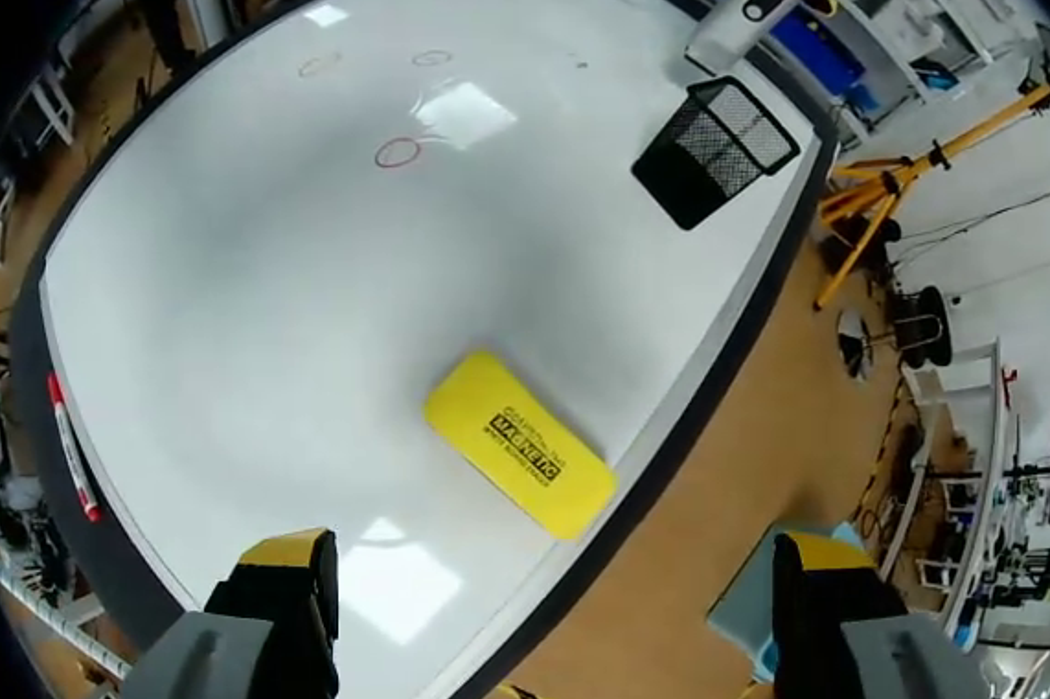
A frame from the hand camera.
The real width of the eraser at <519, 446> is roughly 4.7cm.
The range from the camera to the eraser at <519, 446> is 19.8cm.
